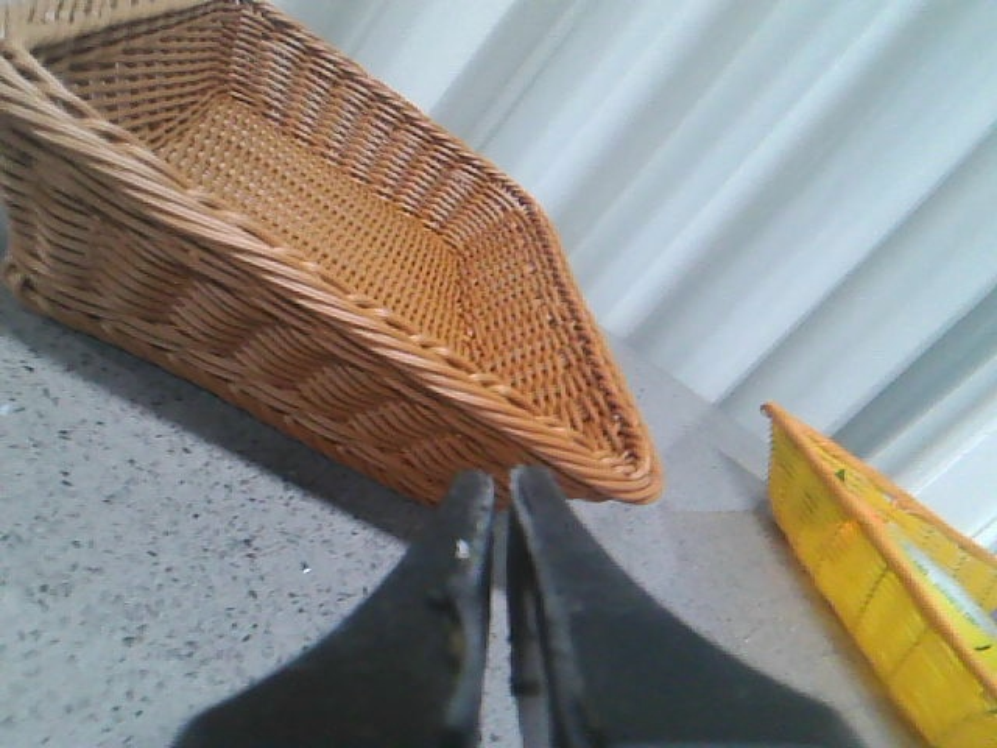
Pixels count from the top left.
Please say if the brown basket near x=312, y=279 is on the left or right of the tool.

Left.

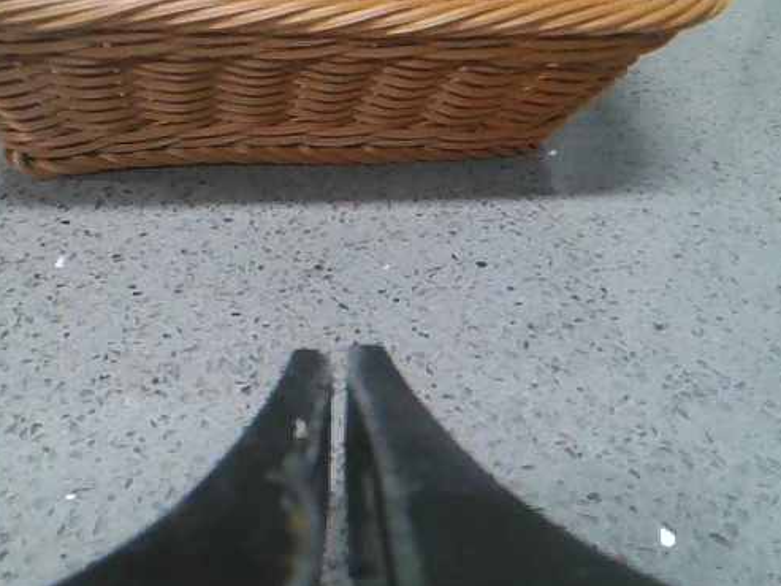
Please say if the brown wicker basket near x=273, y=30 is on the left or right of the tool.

Left.

